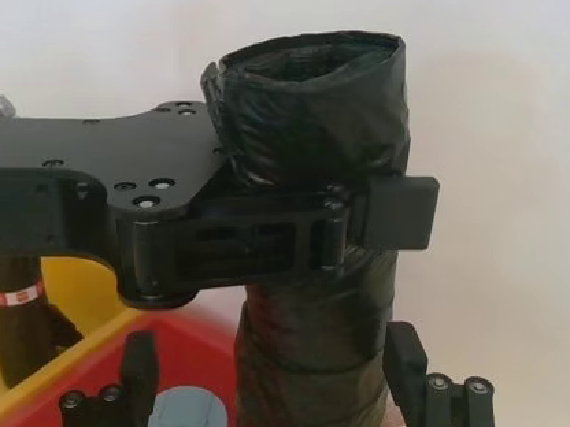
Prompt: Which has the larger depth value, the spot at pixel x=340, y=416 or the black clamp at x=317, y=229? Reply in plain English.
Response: Seen from the camera, of the spot at pixel x=340, y=416 and the black clamp at x=317, y=229 the further one is the spot at pixel x=340, y=416.

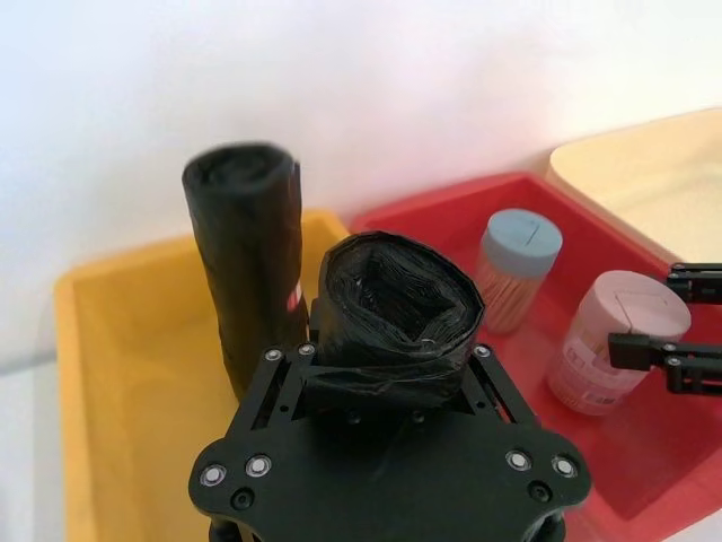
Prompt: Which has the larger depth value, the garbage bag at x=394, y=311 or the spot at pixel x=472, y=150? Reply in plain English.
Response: Seen from the camera, of the garbage bag at x=394, y=311 and the spot at pixel x=472, y=150 the further one is the spot at pixel x=472, y=150.

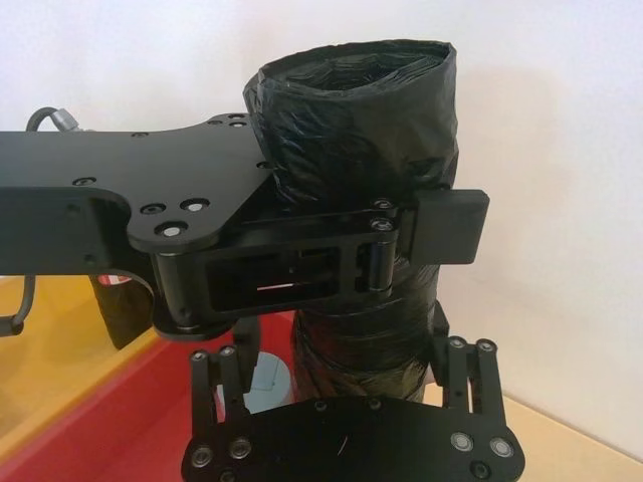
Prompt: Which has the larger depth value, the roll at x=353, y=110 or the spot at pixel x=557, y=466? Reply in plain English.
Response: Seen from the camera, of the roll at x=353, y=110 and the spot at pixel x=557, y=466 the further one is the spot at pixel x=557, y=466.

